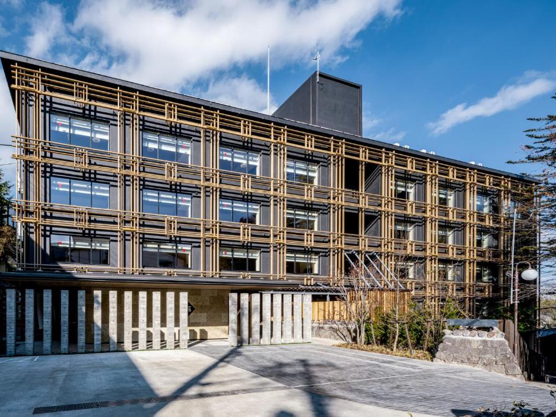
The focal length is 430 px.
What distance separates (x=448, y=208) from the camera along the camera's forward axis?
120ft

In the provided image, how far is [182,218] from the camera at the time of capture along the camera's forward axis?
84.6ft

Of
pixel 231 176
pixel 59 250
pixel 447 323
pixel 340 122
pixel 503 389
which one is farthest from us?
pixel 340 122

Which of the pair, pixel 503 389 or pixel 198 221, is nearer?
pixel 503 389

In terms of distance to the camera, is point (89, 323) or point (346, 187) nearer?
point (89, 323)

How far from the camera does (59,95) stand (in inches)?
911

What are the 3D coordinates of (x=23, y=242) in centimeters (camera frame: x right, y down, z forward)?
(-1315, 177, 2211)

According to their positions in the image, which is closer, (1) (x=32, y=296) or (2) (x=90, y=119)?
(1) (x=32, y=296)

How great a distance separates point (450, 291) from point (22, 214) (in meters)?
29.9

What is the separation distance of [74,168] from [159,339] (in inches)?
417

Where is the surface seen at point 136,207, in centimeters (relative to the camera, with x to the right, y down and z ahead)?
(-825, -7, 2492)

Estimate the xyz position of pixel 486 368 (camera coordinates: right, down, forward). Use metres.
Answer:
(7.60, 5.84, 15.58)

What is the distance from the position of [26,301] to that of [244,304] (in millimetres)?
10426

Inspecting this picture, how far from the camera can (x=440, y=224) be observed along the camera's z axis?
37.3m

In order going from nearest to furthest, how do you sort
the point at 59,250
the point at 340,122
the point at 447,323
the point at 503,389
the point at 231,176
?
the point at 503,389 < the point at 447,323 < the point at 59,250 < the point at 231,176 < the point at 340,122

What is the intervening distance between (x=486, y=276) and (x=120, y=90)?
34.2m

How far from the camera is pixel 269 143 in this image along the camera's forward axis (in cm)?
2977

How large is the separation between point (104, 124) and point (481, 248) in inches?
1284

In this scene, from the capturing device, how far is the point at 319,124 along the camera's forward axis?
33.7 m

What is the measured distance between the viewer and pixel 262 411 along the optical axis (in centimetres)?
960

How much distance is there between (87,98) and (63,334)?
12.9 metres

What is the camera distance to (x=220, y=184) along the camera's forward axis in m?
27.4

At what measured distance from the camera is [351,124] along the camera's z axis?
117 ft
